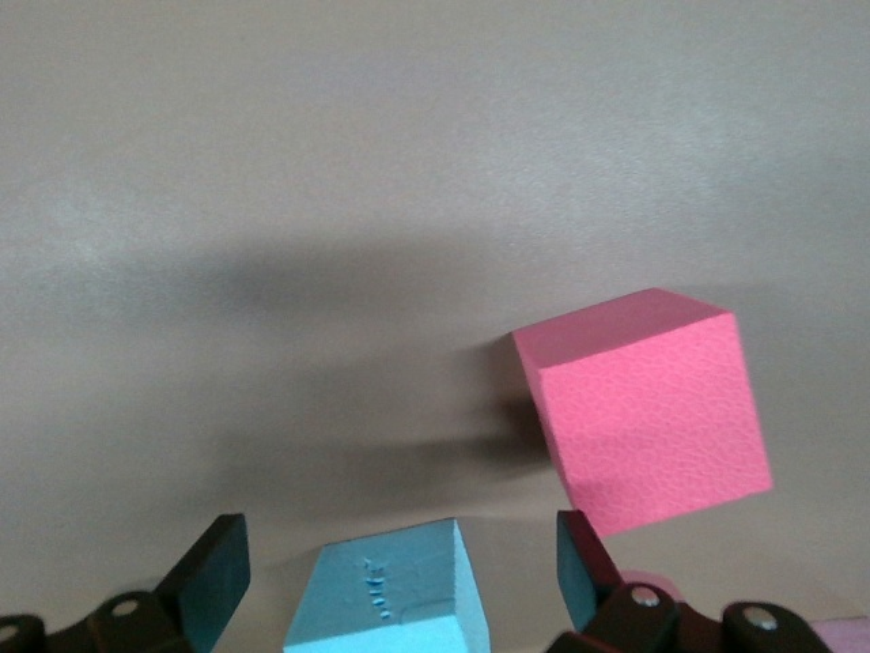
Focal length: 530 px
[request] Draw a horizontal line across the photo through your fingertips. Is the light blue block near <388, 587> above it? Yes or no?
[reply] no
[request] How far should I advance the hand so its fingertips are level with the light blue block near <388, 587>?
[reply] 2.8 centimeters
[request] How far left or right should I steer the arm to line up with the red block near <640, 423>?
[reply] 7.2 centimeters to the right
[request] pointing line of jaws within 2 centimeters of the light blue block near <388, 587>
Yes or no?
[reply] no
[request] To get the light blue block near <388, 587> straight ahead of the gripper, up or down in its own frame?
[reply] down
